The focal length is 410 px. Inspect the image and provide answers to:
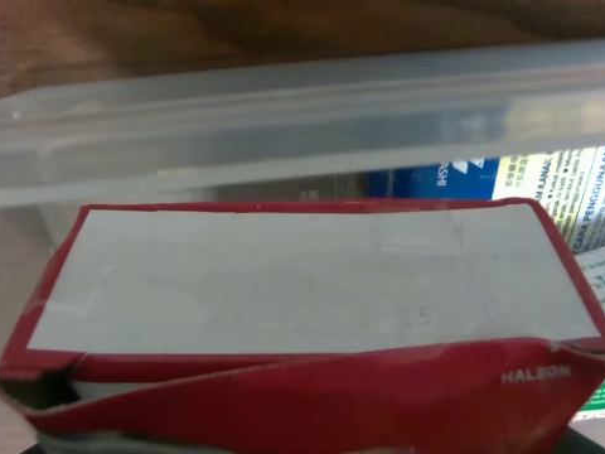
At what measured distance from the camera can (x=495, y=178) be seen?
0.385 feet

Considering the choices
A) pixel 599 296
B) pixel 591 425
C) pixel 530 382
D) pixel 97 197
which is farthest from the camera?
pixel 591 425

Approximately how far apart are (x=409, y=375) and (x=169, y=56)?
110 mm

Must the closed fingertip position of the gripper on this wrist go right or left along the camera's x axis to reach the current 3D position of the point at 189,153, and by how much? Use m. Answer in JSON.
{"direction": "left", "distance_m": 0.036}

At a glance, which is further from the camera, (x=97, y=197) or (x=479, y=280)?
(x=97, y=197)

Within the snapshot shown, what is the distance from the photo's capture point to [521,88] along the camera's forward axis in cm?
12.4

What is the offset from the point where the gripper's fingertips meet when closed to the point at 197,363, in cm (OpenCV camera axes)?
(-1.3, -1.6, -4.2)

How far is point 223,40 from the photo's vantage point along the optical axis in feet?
0.392

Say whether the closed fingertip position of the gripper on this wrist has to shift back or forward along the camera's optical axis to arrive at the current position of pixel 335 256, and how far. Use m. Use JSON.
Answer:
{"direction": "back", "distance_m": 0.029}

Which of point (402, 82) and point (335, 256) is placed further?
point (402, 82)

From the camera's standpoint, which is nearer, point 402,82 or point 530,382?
point 530,382

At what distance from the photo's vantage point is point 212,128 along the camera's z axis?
0.130m

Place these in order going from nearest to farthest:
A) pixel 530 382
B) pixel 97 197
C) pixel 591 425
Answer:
pixel 530 382, pixel 97 197, pixel 591 425

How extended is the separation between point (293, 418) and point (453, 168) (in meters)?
0.088

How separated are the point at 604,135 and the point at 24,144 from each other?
0.573 ft

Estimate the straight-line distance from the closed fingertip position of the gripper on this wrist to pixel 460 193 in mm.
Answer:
69

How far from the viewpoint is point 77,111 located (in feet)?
0.411

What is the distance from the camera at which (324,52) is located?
4.86 inches

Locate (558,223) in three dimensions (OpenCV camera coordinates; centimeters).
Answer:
(7.9, -0.1, 12.5)

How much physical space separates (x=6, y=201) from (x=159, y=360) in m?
0.120

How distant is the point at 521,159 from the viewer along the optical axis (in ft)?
0.375

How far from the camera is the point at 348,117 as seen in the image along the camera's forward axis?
0.130m

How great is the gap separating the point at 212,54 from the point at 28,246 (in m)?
0.096

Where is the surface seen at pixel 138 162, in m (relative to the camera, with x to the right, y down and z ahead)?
(-0.054, -0.021, 0.134)

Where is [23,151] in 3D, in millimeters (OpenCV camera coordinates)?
(-89, -24, 130)

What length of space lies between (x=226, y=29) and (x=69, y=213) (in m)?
0.082

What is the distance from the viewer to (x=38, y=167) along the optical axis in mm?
132
